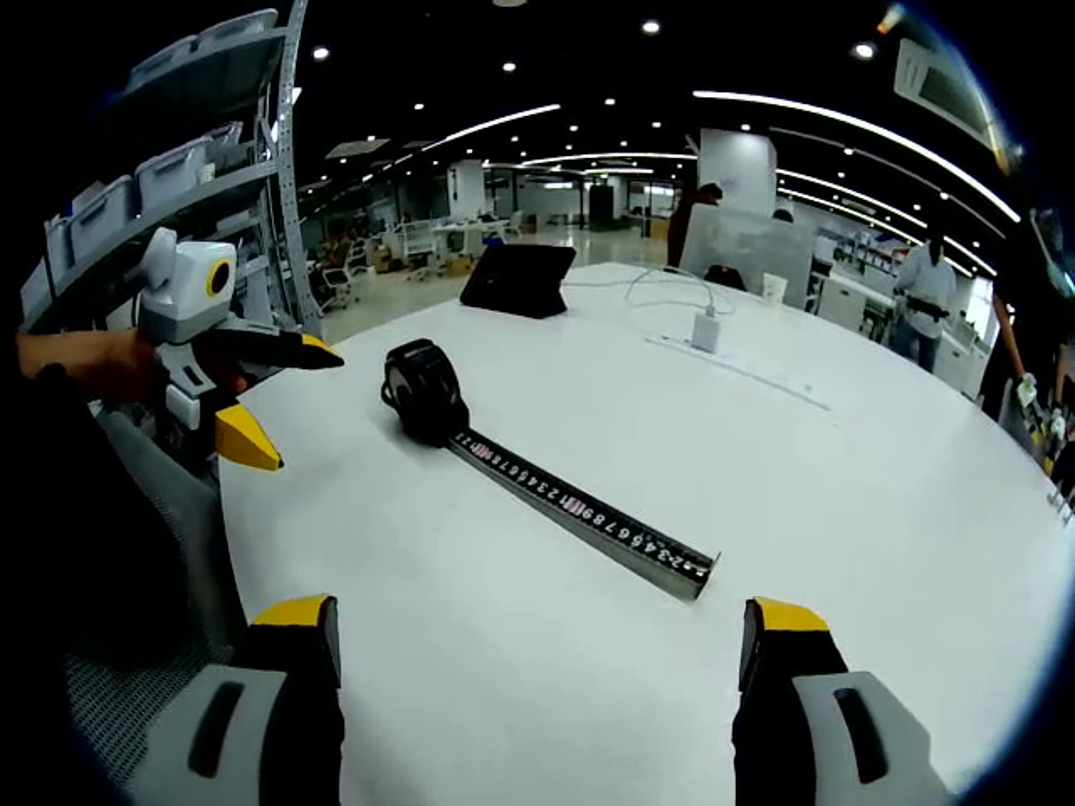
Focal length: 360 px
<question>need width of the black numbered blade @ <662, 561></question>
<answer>2.8 cm</answer>
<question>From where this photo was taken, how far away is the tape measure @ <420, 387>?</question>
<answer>28.7 cm</answer>
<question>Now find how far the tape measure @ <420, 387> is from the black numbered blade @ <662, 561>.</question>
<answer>22.9 cm</answer>
